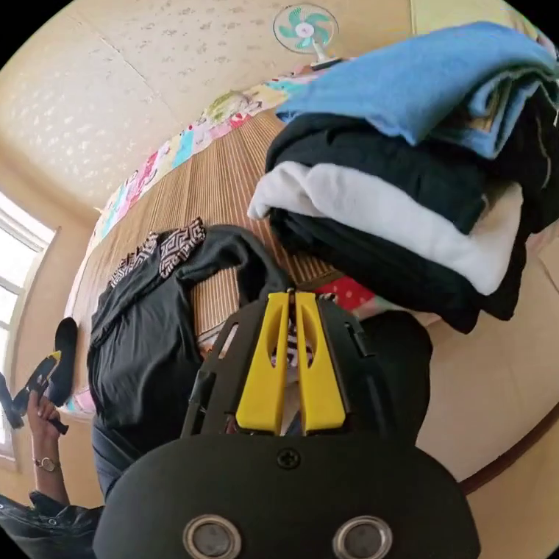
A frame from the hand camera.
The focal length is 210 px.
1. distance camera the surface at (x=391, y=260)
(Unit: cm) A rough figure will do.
22 centimetres.
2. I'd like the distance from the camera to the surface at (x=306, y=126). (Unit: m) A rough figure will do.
0.20 metres.
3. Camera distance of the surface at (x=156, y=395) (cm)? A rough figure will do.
32 centimetres.
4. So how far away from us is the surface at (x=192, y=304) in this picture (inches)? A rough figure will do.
14 inches.
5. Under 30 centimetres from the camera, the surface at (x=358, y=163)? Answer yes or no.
Yes.
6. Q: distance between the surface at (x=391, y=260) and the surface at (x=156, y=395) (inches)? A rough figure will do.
18 inches.
